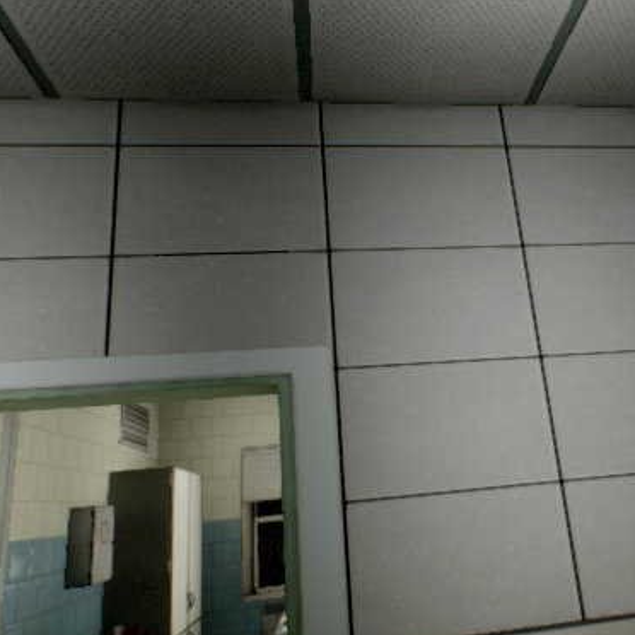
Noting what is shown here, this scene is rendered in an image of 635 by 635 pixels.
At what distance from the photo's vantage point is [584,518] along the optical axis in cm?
185

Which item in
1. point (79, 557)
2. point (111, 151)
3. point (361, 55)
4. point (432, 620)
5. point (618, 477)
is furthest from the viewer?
point (79, 557)

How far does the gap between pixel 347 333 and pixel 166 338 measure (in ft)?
2.18

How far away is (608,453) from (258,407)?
5488 millimetres

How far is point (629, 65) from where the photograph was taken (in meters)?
2.21

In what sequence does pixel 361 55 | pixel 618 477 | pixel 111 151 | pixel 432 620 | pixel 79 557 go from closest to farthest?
pixel 432 620, pixel 618 477, pixel 361 55, pixel 111 151, pixel 79 557

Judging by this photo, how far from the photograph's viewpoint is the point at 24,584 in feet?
12.6

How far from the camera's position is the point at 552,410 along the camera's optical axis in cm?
199

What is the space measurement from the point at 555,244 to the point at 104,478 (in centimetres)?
459

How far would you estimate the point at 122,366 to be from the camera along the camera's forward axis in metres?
2.06

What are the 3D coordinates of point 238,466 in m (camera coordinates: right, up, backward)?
(-0.92, -1.85, -6.83)

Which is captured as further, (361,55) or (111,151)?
(111,151)

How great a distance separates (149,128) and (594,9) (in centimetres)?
180

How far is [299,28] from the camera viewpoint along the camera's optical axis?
2.11 meters

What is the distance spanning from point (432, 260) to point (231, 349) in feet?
2.85

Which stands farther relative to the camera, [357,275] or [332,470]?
[357,275]

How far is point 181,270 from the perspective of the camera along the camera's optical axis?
222cm

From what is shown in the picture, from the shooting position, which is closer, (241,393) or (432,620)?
(432,620)

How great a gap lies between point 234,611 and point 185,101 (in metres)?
5.73

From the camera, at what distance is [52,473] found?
4.33 metres

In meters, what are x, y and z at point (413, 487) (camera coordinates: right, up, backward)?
(0.35, -0.62, -1.91)

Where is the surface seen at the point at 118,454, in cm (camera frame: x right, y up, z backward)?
(-189, -136, -565)

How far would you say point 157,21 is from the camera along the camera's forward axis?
2089 millimetres
